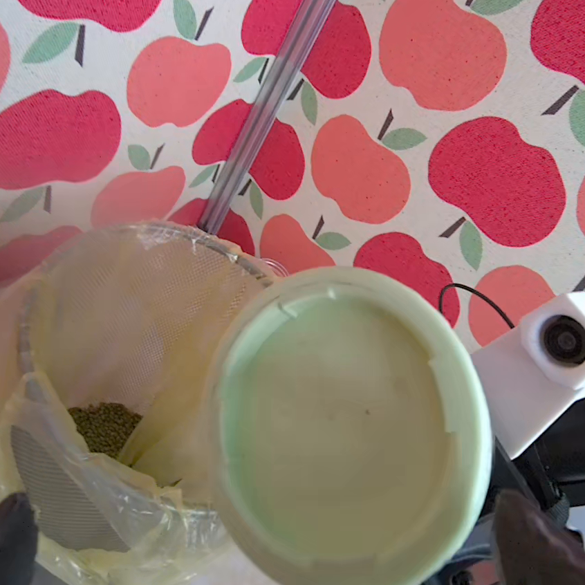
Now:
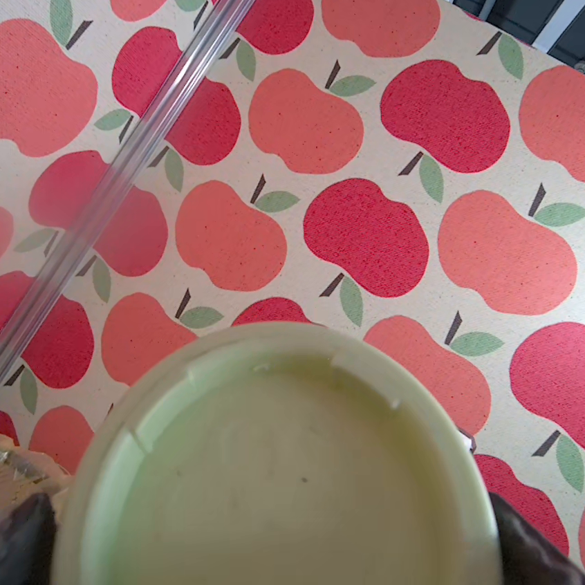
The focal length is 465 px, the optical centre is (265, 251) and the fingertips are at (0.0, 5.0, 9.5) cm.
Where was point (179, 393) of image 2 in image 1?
[318, 298]
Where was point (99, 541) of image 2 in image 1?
[240, 357]
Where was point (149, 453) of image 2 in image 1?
[292, 318]
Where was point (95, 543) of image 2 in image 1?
[236, 357]
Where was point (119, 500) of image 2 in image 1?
[261, 337]
